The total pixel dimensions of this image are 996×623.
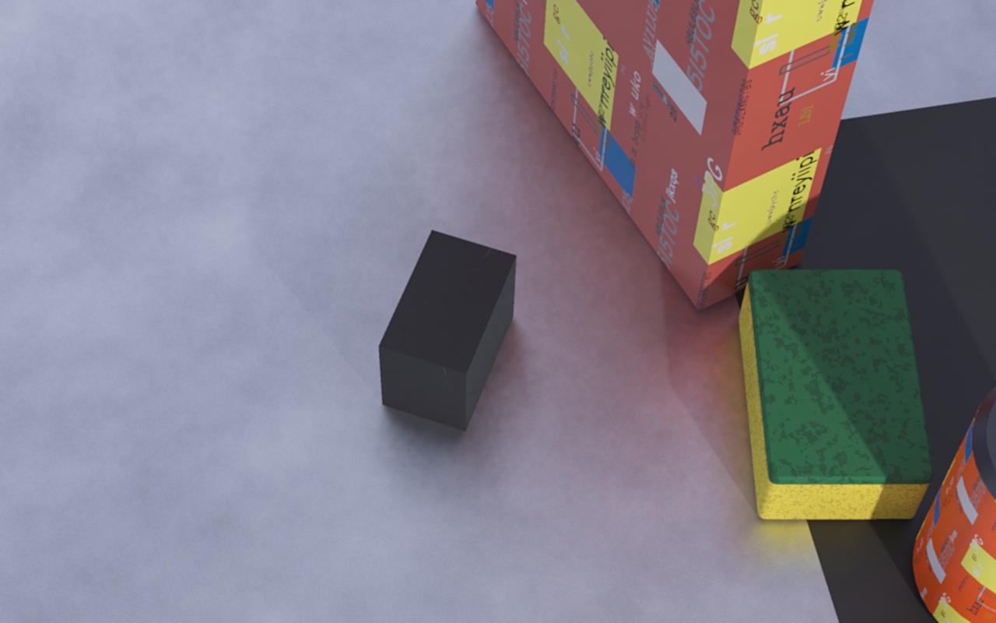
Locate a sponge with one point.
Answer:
(832,395)

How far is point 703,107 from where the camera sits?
0.723 metres

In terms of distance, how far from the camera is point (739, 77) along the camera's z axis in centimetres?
68.4

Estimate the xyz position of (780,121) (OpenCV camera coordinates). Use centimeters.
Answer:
(11.0, -7.4, 71.8)

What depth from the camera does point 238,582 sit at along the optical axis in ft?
2.426

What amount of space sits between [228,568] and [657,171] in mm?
245

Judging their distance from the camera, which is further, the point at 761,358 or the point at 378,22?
the point at 378,22

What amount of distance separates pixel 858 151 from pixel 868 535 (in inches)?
7.81

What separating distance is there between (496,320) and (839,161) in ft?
0.650

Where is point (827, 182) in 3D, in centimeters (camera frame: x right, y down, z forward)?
(15.2, -5.9, 85.3)

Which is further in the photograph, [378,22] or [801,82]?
[378,22]

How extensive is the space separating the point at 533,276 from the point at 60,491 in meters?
0.224

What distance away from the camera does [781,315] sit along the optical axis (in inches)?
30.24

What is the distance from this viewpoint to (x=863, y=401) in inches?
29.40

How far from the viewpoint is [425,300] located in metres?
0.757

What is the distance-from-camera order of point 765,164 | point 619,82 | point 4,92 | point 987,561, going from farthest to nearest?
point 4,92, point 619,82, point 765,164, point 987,561

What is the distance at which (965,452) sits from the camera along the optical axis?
2.197 ft

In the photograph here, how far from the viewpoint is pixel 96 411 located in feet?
2.560
